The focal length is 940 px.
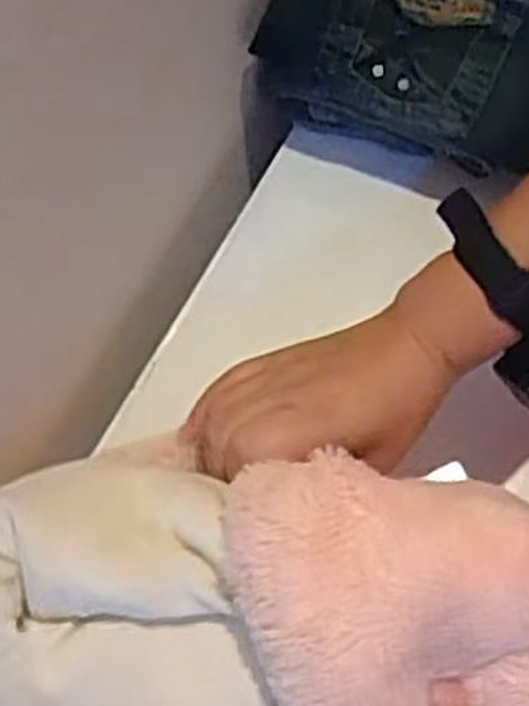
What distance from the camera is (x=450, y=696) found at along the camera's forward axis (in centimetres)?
43.9

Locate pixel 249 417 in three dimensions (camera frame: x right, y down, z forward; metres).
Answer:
(-0.007, 0.032, 0.489)

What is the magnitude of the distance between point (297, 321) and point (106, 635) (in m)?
0.29

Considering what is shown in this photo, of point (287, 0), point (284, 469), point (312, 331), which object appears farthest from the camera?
point (312, 331)

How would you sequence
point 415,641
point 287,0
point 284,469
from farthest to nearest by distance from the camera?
point 287,0, point 284,469, point 415,641

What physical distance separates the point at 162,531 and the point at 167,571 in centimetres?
1.9

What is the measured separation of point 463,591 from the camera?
0.41 metres

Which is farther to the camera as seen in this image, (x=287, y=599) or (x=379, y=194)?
(x=379, y=194)

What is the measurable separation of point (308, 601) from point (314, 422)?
3.67 inches

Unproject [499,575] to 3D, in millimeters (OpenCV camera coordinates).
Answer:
(102, 95, 413)

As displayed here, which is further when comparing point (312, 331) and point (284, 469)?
point (312, 331)

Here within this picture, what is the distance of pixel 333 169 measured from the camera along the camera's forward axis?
0.72 meters

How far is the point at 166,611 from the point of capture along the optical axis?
46.1 centimetres

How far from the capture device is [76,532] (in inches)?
18.45

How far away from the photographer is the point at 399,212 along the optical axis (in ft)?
2.32

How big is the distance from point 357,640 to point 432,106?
368mm

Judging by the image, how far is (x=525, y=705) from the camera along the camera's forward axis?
42.0cm

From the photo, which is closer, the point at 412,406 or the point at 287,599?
the point at 287,599

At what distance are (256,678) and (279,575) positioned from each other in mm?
56

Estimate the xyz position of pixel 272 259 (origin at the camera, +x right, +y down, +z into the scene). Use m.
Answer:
(0.006, -0.070, 0.698)

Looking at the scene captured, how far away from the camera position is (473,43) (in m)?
0.62

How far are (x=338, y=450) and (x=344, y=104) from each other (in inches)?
11.28

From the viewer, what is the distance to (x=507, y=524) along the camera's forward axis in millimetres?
431
